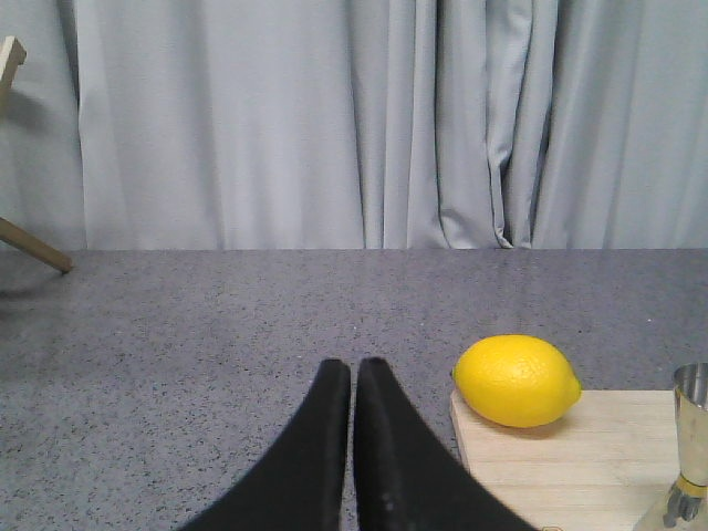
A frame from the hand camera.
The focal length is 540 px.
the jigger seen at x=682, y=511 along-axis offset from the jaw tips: 5 inches
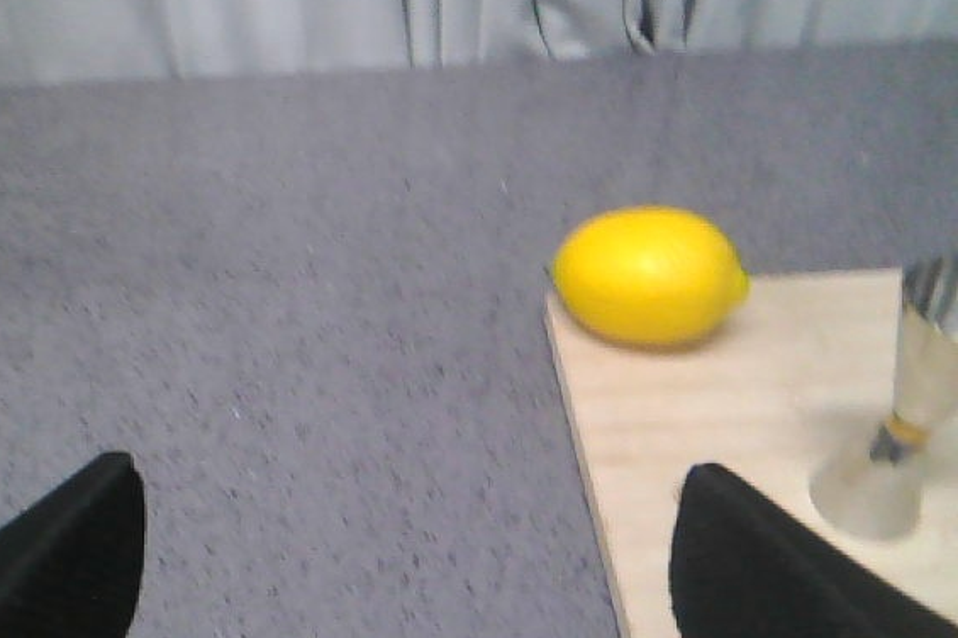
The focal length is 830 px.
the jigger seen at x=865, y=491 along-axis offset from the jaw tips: 7 inches
